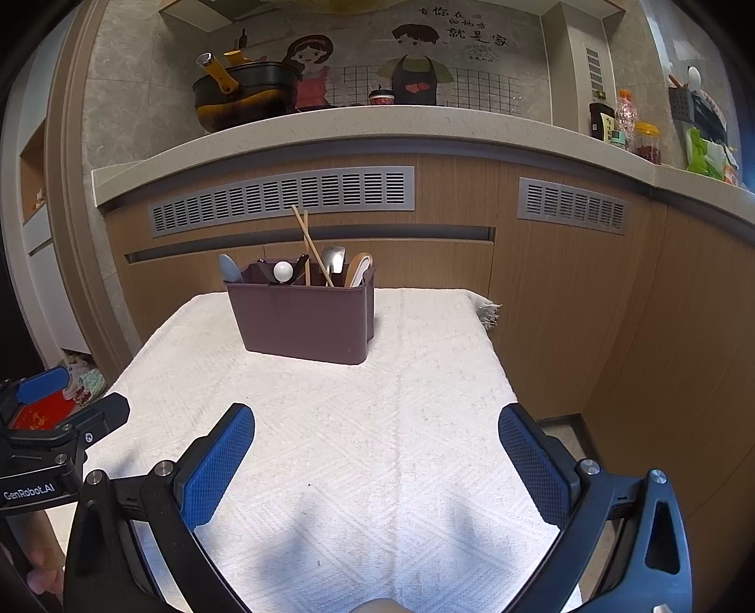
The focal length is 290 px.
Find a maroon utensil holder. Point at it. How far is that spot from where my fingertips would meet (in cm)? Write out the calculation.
Where the fingertips would meet: at (378, 400), depth ≈ 12.9 cm
Maroon utensil holder: at (315, 322), depth ≈ 33.2 cm
Forward = object depth - fingertip depth = 33.2 - 12.9 = 20.3 cm
Right of the fingertips ≈ -7.1 cm
Down from the fingertips ≈ -3.4 cm
Straight-line distance = √(forward² + right² + down²) = √(20.3² + (-7.1)² + (-3.4)²) = 21.8 cm
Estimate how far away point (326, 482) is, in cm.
21.7
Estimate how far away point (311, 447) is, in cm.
25.0
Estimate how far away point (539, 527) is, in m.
0.16
